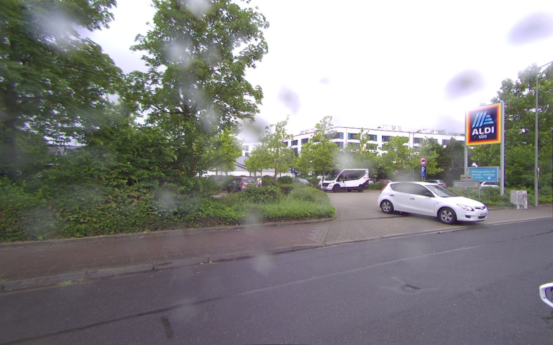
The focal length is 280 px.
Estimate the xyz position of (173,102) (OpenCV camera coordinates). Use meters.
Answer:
(-3.46, -2.30, 9.36)

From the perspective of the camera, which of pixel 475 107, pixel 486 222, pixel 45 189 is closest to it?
pixel 45 189

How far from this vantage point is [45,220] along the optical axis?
621 cm

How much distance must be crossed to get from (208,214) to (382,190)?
849cm

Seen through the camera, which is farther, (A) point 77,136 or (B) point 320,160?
(B) point 320,160

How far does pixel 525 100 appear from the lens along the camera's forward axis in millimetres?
25211

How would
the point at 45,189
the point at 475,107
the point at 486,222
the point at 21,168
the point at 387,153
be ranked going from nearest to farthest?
the point at 45,189
the point at 21,168
the point at 486,222
the point at 475,107
the point at 387,153

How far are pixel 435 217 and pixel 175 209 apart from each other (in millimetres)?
9722

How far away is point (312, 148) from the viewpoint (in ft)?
114

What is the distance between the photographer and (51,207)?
251 inches

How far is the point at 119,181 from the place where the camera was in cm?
720

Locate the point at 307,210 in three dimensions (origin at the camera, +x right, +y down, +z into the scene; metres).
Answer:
(0.99, 1.21, 9.80)

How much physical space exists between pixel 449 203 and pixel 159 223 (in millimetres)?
10027

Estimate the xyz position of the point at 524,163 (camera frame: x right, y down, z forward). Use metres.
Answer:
(19.49, -0.88, 22.53)

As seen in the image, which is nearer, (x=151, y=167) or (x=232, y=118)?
(x=151, y=167)

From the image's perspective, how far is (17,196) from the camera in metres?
6.07

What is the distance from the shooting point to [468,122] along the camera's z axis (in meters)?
19.2

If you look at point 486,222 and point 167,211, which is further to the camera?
point 486,222

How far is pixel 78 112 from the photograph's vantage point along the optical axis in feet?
22.8

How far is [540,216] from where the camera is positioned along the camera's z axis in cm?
1249

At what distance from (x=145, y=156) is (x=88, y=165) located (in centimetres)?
172

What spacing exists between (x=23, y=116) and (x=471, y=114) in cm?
2318

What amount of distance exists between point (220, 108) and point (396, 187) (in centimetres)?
853
